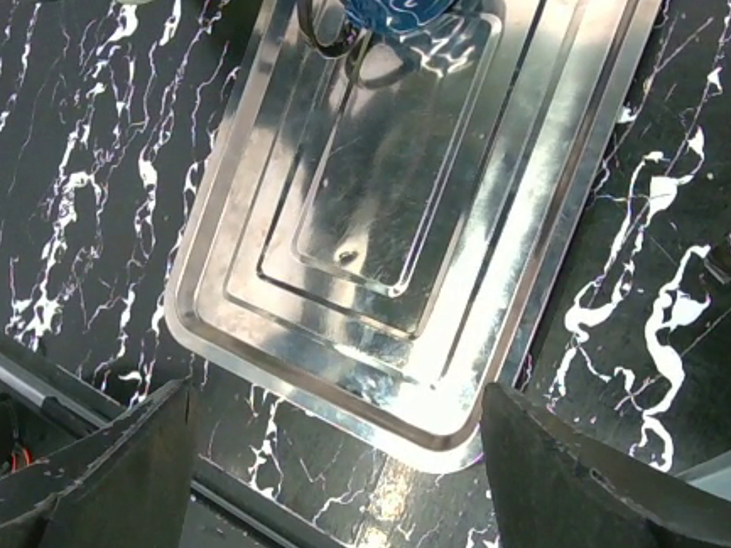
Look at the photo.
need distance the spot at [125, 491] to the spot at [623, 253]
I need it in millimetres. 308mm
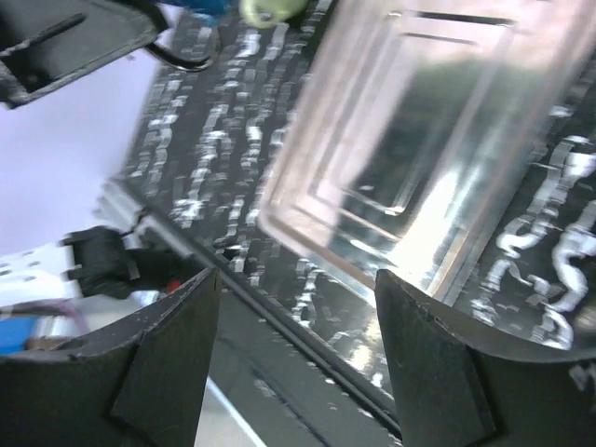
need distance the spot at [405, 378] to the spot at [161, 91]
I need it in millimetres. 695mm
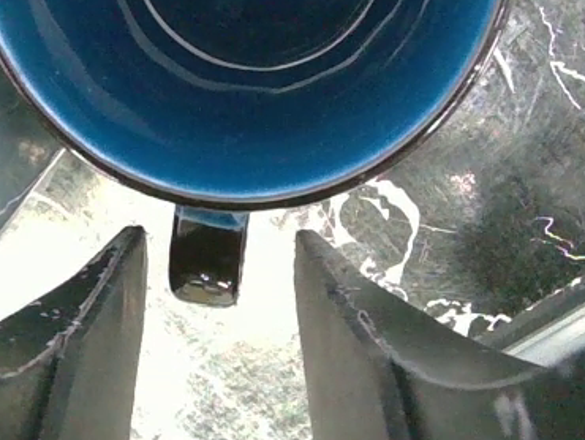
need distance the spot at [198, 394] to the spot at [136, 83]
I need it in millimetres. 148mm
